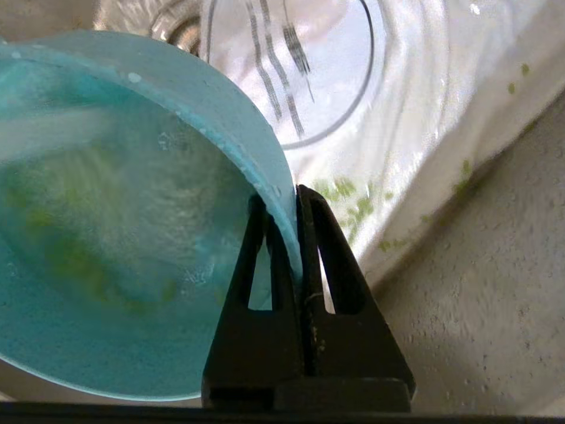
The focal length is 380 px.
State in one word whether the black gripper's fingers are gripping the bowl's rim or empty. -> Gripping
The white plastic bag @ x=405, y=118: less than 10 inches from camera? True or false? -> false
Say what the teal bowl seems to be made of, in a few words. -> Plastic
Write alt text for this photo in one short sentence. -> A black gripper grasps the rim of a teal bowl beside a white bag dotted with green bits.
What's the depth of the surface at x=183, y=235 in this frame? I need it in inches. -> 6.8
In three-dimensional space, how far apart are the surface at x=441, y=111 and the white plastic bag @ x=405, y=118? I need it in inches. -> 1.1
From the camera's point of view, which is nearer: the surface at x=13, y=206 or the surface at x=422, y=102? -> surface at x=13, y=206
